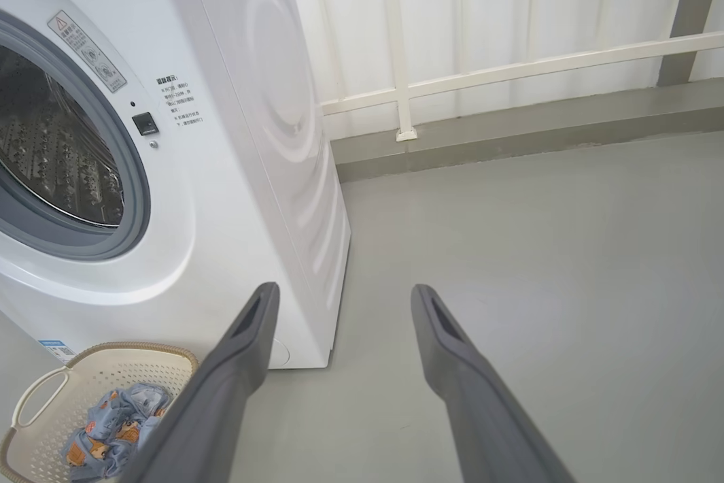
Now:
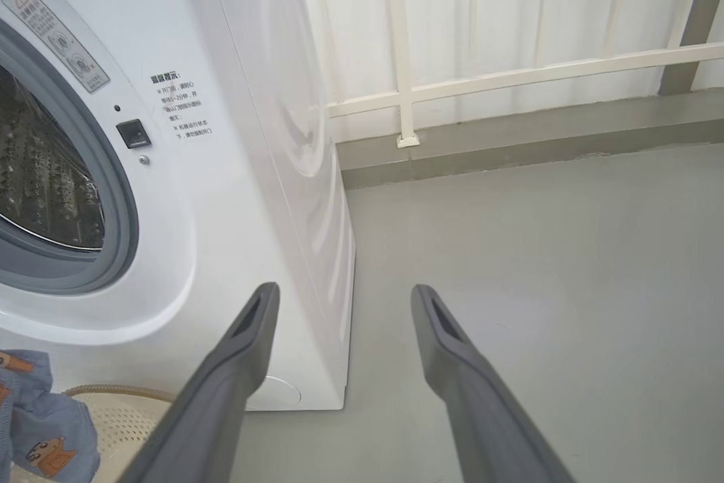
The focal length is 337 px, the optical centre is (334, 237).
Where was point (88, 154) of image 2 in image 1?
[110, 141]
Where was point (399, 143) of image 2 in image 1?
[398, 137]
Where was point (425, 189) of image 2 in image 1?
[422, 180]
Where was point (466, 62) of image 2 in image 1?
[461, 58]
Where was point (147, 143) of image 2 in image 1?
[156, 131]
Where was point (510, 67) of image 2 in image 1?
[505, 61]
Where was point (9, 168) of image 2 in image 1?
[44, 159]
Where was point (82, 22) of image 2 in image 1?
[104, 38]
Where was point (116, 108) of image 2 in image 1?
[132, 104]
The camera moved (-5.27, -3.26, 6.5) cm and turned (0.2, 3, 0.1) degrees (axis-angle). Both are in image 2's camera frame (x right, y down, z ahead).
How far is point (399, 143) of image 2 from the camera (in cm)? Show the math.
In image 1: (398, 137)
Lens distortion: small
Without the rotation = (398, 137) rotated by (-0.2, -3, -0.1) degrees = (380, 139)
Disparity in x = 380 - 399 = -19 px
Pixels from centre = 380 - 334 = 46 px
Depth = (focal length * move right - pixels from centre * move ahead) / disparity = (337 * (-5.27) - 46 * 6.5) / (-19) = (-1775.99 - 299) / (-19) = -2074.99 / (-19) = 109.2 cm
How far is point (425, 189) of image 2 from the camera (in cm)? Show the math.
In image 1: (422, 180)
Lens distortion: small
Without the rotation = (422, 180) rotated by (-0.2, -3, -0.1) degrees = (403, 182)
Disparity in x = 403 - 425 = -22 px
Pixels from centre = 403 - 334 = 69 px
Depth = (focal length * move right - pixels from centre * move ahead) / disparity = (337 * (-5.27) - 69 * 6.5) / (-22) = (-1775.99 - 448.5) / (-22) = -2224.49 / (-22) = 101.1 cm
